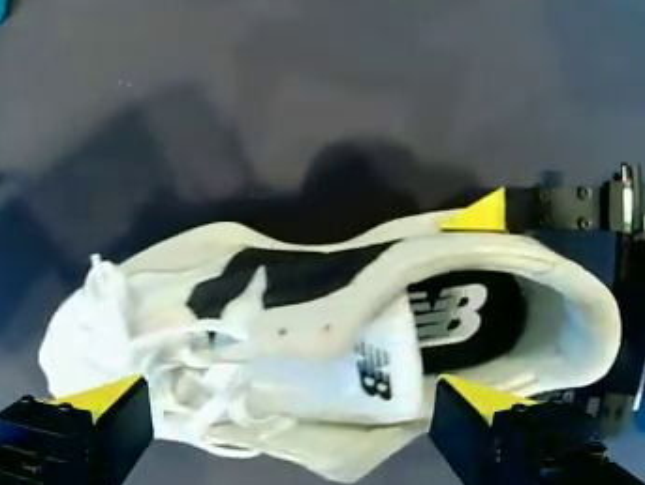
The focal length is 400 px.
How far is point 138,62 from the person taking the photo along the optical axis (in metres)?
0.214

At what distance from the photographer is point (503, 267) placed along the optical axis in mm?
148

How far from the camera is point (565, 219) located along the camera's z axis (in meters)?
0.157

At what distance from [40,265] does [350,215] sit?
214mm

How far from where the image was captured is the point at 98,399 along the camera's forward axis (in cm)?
8.5

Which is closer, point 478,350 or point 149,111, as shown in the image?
point 478,350

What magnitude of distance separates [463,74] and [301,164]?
11.5 cm

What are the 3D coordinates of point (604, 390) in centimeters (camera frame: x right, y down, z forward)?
(13.4, 7.0, 14.4)

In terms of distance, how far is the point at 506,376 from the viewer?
15.8 centimetres

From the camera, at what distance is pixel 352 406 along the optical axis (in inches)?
5.78

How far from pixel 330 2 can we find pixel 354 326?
0.627 feet

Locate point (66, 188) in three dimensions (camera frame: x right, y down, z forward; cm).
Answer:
(-16.8, -3.5, 22.2)

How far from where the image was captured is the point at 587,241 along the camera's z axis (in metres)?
0.228

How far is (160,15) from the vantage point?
8.30 inches

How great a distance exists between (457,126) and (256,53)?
12.7 cm

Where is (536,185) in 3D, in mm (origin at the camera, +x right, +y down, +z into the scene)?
(137, -35, 225)

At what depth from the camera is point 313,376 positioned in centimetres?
14.5

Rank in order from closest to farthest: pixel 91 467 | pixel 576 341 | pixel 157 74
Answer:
1. pixel 91 467
2. pixel 576 341
3. pixel 157 74

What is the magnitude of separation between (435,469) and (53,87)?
0.381 metres

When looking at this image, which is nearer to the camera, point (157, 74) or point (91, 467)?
point (91, 467)

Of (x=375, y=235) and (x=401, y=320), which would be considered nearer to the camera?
(x=401, y=320)

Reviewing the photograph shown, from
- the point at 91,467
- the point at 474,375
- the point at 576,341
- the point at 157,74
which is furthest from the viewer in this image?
the point at 157,74

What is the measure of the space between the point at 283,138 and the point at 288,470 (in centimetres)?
21.9
